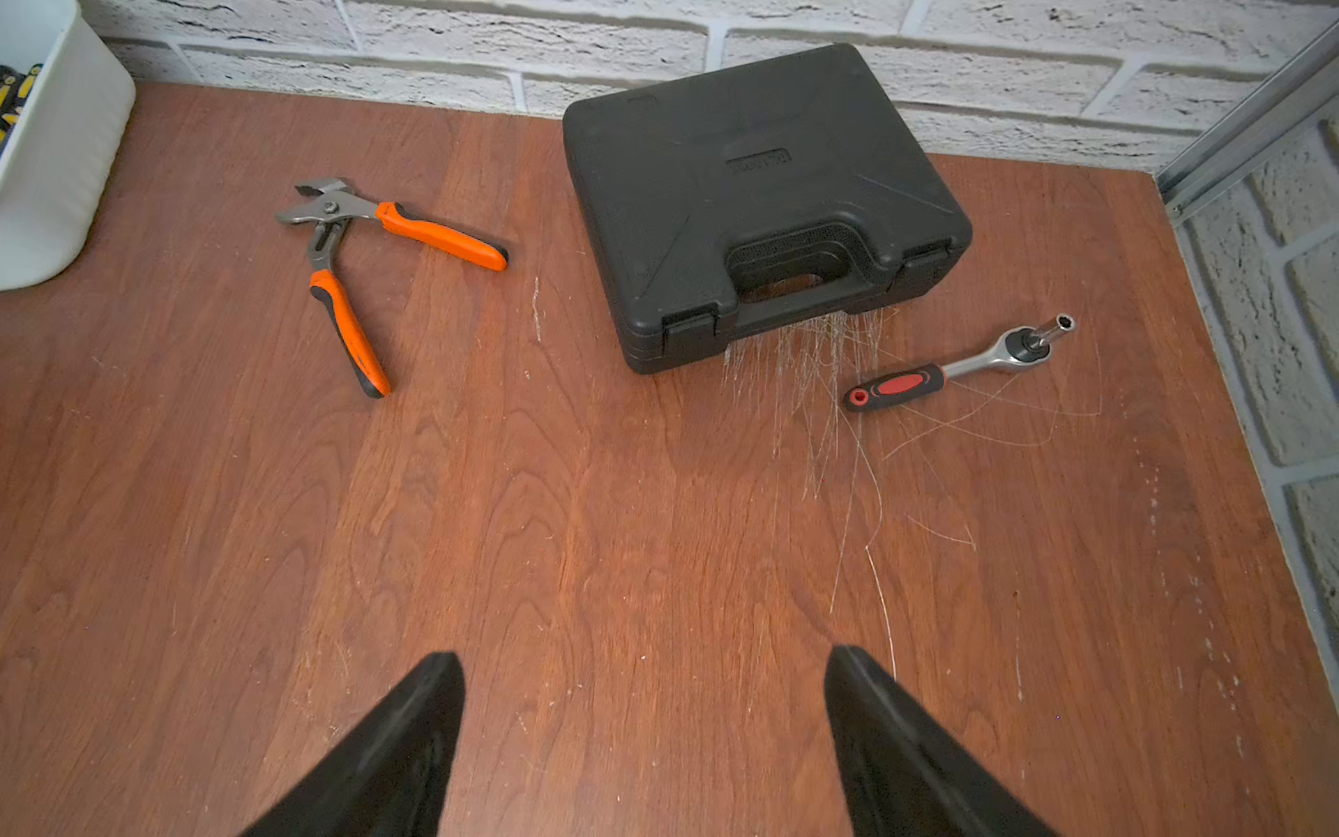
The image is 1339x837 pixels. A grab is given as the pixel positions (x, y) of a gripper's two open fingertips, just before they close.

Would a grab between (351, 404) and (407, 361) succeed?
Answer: Yes

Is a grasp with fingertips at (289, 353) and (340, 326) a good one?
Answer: No

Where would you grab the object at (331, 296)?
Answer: [[333, 354], [381, 325]]

